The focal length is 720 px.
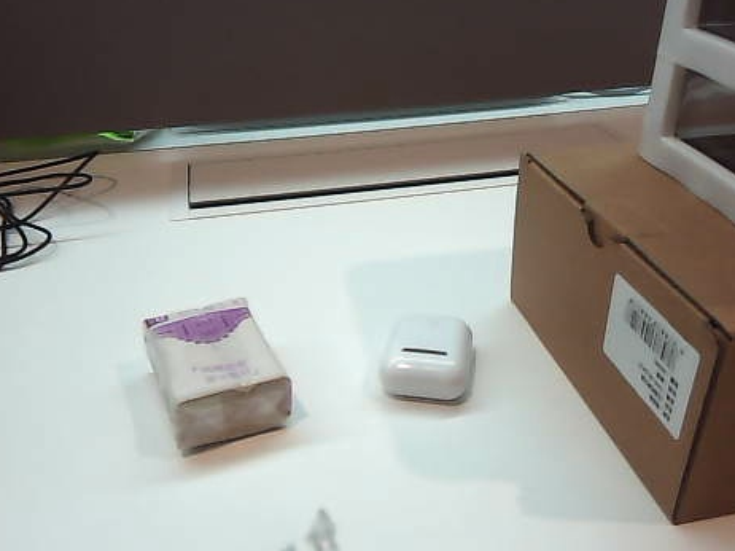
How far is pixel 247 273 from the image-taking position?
0.468 metres

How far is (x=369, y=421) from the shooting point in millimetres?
342

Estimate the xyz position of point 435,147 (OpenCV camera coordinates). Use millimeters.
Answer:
(61, -115, 650)

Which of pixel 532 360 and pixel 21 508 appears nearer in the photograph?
pixel 21 508

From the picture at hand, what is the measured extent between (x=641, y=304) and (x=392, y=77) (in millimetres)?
428

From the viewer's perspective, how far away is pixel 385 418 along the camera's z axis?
13.51 inches

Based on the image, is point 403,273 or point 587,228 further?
point 403,273

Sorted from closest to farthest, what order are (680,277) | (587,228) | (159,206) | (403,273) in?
(680,277), (587,228), (403,273), (159,206)

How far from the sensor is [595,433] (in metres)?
0.328

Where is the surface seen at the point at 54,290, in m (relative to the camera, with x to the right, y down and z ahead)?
(-0.196, 0.010, 0.458)

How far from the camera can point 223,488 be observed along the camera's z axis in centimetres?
30.9

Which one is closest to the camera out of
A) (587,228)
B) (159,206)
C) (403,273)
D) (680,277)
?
(680,277)

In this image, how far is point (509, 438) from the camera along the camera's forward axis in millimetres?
328

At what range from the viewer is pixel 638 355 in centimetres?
29.0

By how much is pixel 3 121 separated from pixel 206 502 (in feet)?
1.471

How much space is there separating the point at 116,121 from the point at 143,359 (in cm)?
31.0

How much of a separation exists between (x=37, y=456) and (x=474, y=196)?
1.169 ft

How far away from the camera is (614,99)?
72.5 cm

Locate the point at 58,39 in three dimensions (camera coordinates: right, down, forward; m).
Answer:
(-0.246, -0.188, 0.588)

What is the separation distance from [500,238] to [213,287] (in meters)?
0.196

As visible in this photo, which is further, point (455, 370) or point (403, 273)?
point (403, 273)

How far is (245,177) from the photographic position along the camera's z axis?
60.0cm

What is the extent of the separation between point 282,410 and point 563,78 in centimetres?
48.6
